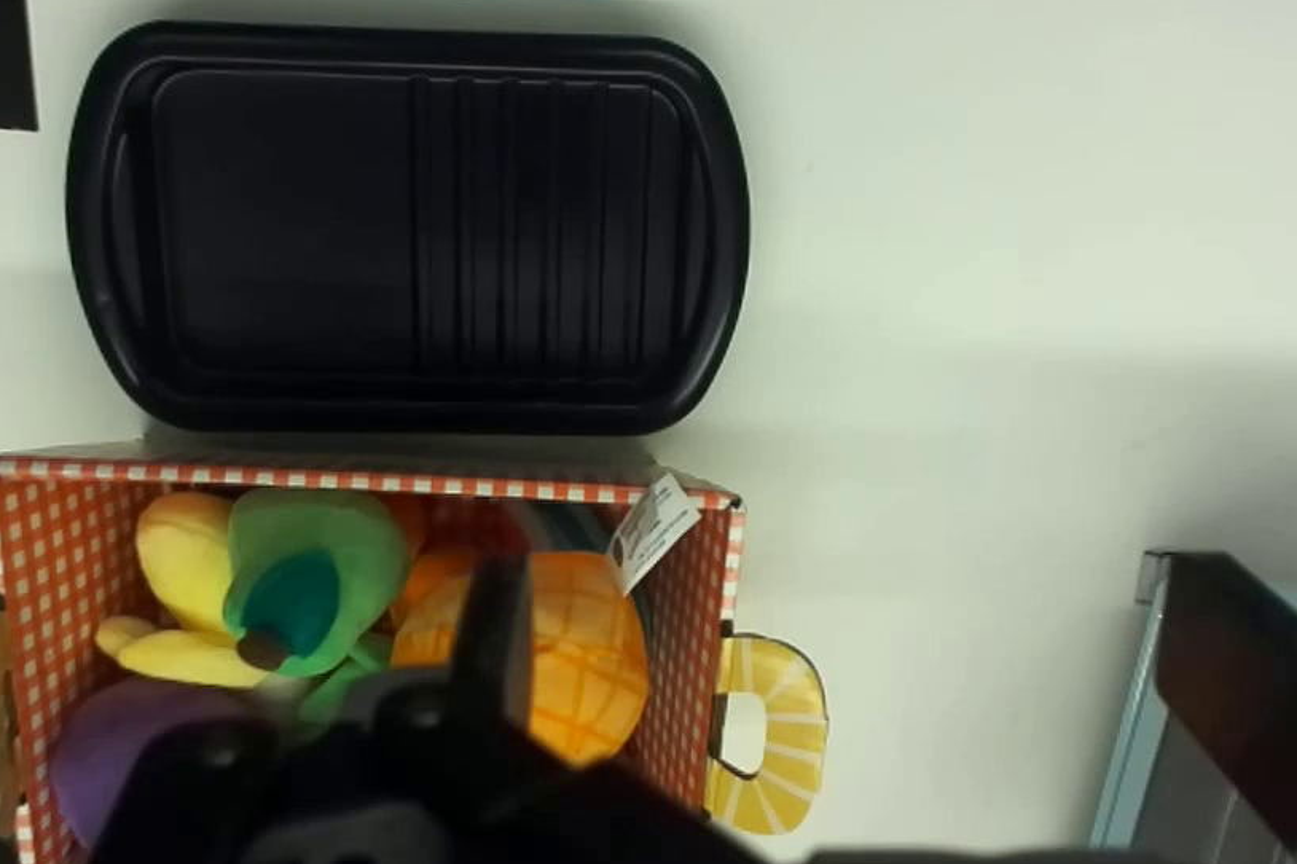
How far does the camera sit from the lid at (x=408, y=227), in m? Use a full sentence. The range from the camera to the lid at (x=408, y=227) is 0.466 meters.
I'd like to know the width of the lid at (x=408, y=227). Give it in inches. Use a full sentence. The real-world width of the lid at (x=408, y=227) is close to 6.1 inches.
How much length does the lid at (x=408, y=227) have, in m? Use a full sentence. The length of the lid at (x=408, y=227) is about 0.258 meters.
